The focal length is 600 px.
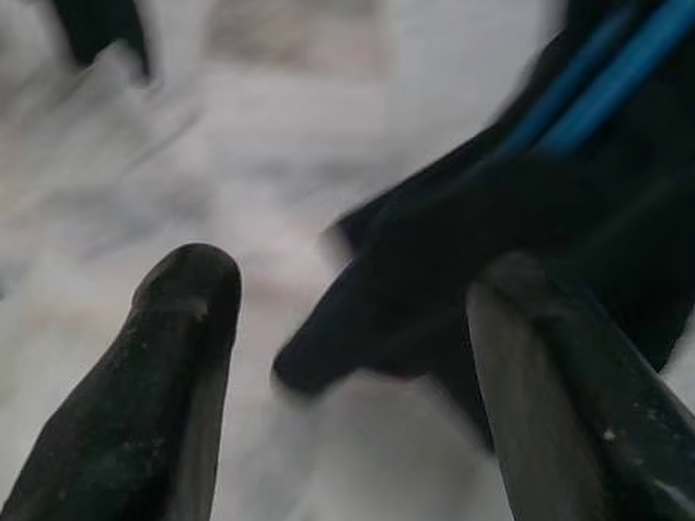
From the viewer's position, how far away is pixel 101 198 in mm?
856

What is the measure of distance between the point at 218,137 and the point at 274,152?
92 mm

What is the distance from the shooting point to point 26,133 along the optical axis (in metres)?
0.91

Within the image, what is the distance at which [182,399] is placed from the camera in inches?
2.41

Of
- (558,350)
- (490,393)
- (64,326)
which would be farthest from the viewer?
(64,326)

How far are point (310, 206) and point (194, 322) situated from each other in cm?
78.9

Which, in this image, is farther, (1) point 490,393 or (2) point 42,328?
(2) point 42,328

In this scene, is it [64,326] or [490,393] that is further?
[64,326]

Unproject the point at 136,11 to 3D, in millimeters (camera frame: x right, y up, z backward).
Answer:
(-292, 345, -811)

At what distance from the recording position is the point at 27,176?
873 mm

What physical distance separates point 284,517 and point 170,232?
408mm

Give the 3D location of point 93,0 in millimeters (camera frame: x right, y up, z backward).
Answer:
(-344, 351, -787)

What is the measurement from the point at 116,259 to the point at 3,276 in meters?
0.16

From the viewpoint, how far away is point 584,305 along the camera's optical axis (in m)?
0.08

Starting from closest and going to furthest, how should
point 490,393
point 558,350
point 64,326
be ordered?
point 558,350 < point 490,393 < point 64,326

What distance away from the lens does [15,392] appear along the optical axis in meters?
0.75

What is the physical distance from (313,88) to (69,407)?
3.015 ft

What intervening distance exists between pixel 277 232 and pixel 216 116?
0.23 meters

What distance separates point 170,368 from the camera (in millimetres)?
64

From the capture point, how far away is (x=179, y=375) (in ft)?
0.21

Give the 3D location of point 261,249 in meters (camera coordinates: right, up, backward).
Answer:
(-0.119, 0.015, -0.828)

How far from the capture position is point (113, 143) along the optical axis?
89.6 centimetres
